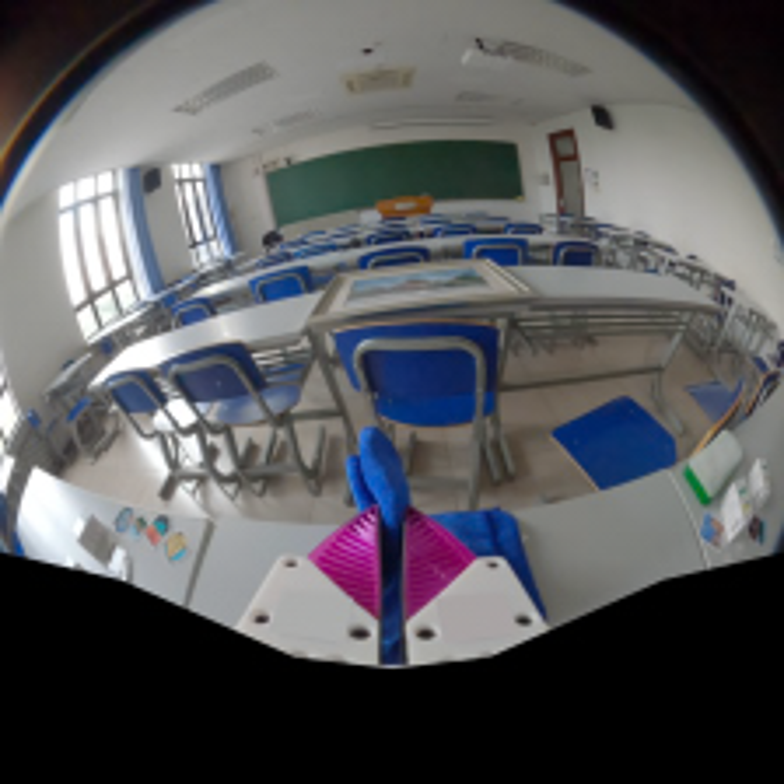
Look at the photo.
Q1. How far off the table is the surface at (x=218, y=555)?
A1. The surface at (x=218, y=555) is 0.0 centimeters above the table.

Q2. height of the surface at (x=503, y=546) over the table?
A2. Measured up from the table, the surface at (x=503, y=546) is at 1.6 centimeters.

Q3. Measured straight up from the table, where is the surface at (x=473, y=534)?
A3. Measured up from the table, the surface at (x=473, y=534) is at 1.7 centimeters.

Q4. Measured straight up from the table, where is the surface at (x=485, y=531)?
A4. Relative to the table, the height of the surface at (x=485, y=531) is 1.8 centimeters.

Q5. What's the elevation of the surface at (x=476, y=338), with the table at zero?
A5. The surface at (x=476, y=338) is 0.0 centimeters above the table.

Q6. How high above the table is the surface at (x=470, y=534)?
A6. The surface at (x=470, y=534) is 1.7 centimeters above the table.

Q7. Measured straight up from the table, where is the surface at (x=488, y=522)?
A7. The surface at (x=488, y=522) is 1.6 centimeters above the table.

